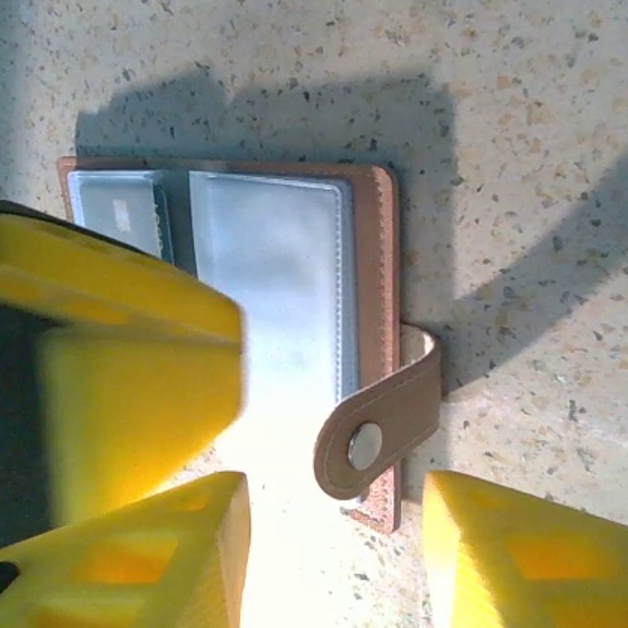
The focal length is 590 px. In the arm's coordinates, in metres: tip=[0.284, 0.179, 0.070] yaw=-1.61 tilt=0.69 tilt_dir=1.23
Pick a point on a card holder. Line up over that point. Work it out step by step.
Card holder: pixel (379, 422)
Where the gripper would land: (496, 372)
Gap right in the picture: about -0.010 m
Gap up in the picture: about -0.001 m
Picture right, in the arm's axes = (cos(yaw), sin(yaw)) = (cos(-1.61), sin(-1.61)) = (-0.039, -0.999)
Picture up, in the arm's axes = (-sin(yaw), cos(yaw)) = (0.999, -0.039)
Move = gap right * picture right + gap up * picture up = -0.010 * (-0.039, -0.999) + (-0.001) * (0.999, -0.039) = (-0.001, 0.010) m
Target = tip + move = (0.284, 0.179) + (-0.001, 0.010) = (0.283, 0.189) m
Distance to move = sqrt((-0.001)^2 + 0.010^2) = 0.010 m
Lined up before moving (within 0.02 m)? 0.010 < 0.02, so yes
